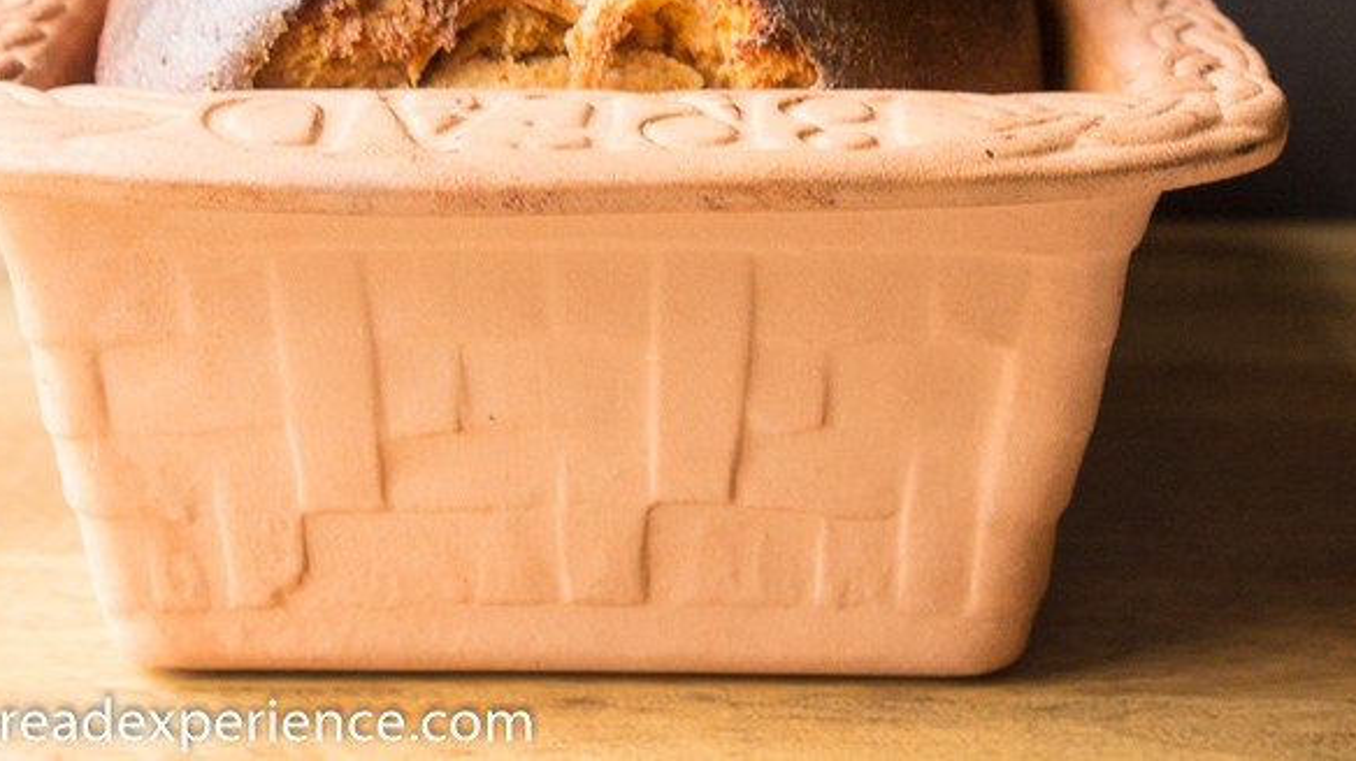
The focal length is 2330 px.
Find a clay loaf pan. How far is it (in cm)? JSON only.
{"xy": [574, 309], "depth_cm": 24.9}
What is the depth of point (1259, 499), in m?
0.31
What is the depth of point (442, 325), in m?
0.25
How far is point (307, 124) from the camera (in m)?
0.23
